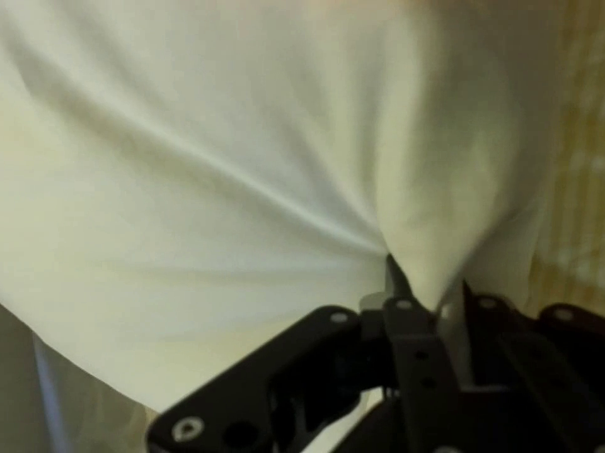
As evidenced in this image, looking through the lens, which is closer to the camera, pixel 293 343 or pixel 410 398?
pixel 410 398

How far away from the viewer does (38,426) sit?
1.510 m

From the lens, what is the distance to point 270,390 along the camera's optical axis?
3.72 inches

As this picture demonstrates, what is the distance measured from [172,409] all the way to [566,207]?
0.178 meters

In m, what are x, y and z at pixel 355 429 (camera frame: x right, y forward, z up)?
(0.010, 0.086, -0.038)

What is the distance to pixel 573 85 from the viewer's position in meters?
0.188

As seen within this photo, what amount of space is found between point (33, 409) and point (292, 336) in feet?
5.572

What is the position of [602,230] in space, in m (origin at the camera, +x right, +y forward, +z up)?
(0.129, 0.189, -0.002)

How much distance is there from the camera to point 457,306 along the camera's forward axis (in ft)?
0.415

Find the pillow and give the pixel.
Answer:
[185, 207]

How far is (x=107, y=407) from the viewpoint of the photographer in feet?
3.006

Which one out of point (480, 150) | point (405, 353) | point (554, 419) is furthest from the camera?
point (480, 150)

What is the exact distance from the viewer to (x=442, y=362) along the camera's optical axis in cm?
9.4

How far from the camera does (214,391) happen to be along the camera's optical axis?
95 millimetres

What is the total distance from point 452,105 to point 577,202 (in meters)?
0.094

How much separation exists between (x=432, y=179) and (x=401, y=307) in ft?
0.140

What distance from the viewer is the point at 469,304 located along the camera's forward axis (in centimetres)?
12.4

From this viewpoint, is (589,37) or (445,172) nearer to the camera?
(445,172)
